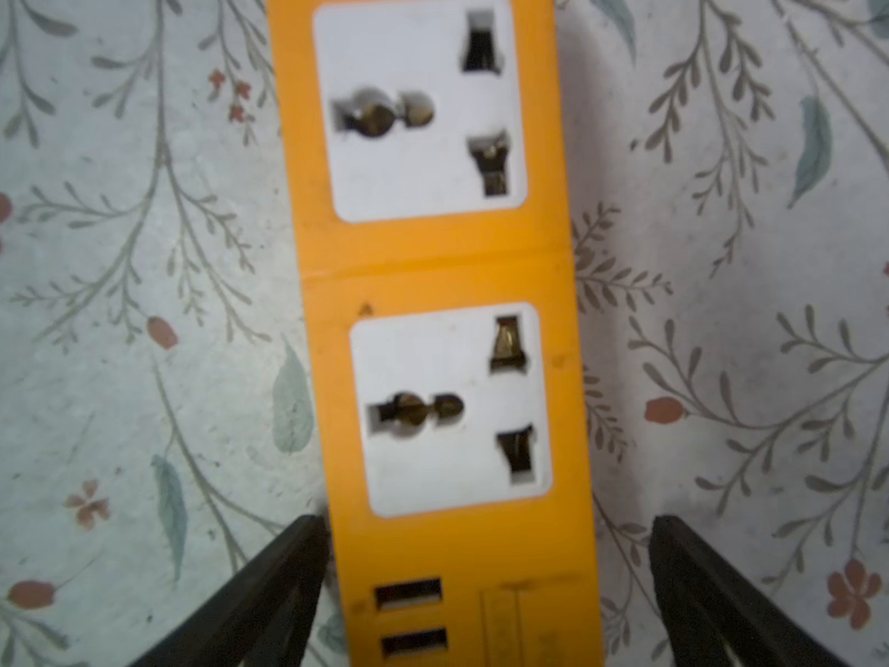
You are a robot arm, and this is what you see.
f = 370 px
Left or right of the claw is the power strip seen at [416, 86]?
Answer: left
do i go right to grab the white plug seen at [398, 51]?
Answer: no
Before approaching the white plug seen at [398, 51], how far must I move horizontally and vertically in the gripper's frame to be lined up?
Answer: 0.7 in to the left, 3.9 in up
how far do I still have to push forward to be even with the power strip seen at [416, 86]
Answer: ~0.7 in
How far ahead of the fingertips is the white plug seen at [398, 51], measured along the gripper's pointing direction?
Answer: ~0.8 in
